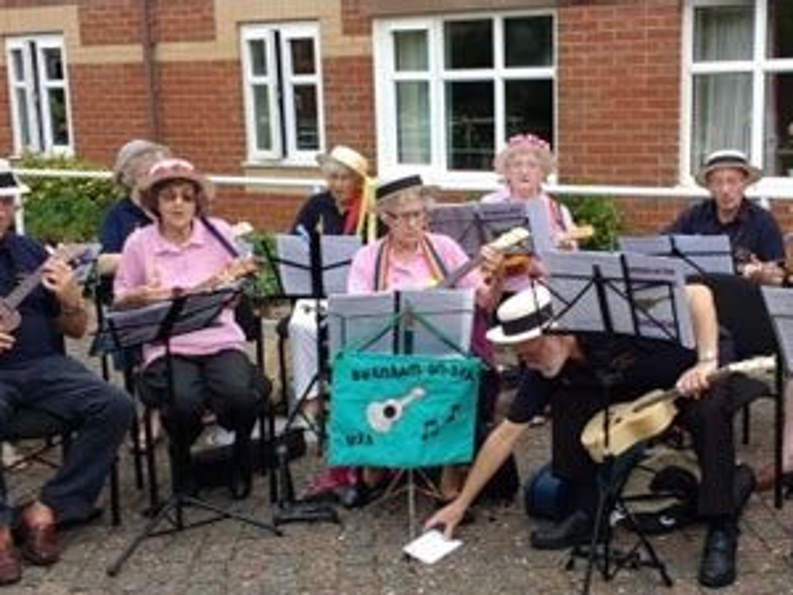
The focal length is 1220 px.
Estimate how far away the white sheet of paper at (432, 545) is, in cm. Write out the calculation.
Endpoints: (403, 550), (463, 543)
Real size: about 24.4 cm
Size in pixels = sqrt((463 - 403)^2 + (550 - 543)^2) = 60 px
Depth = focal length * real size / size in pixels = 1220 * 24.4 / 60 = 496.1 cm
